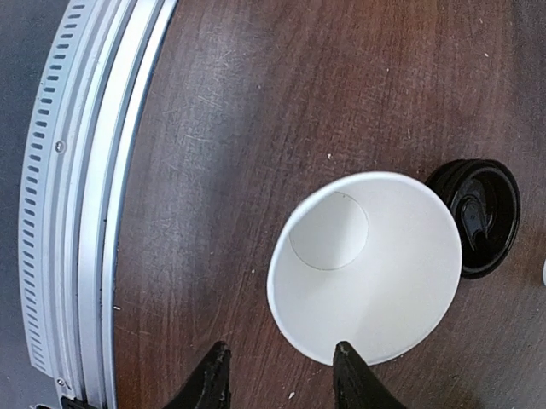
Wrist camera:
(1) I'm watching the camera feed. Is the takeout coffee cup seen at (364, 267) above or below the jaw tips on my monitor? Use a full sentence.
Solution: The takeout coffee cup seen at (364, 267) appears above the jaw tips in the picture.
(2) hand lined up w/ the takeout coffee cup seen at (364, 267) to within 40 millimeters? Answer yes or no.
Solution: No
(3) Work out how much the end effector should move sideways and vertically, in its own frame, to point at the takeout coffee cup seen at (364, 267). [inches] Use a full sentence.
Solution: The sideways and vertical offset from the gripper's axis to the takeout coffee cup seen at (364, 267) is 2.3 inches to the right and 1.2 inches down.
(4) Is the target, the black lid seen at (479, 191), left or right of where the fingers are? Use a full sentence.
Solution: In this image, the black lid seen at (479, 191) sits on the gripper's right.
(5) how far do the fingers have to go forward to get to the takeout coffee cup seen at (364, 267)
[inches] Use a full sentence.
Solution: For the fingertips to be even with the takeout coffee cup seen at (364, 267), the arm must advance 3.7 inches.
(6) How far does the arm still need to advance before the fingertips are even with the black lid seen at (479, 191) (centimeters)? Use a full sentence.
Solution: The forward distance from the fingertips along the gripper's pointing direction to the black lid seen at (479, 191) is 11.4 centimeters.
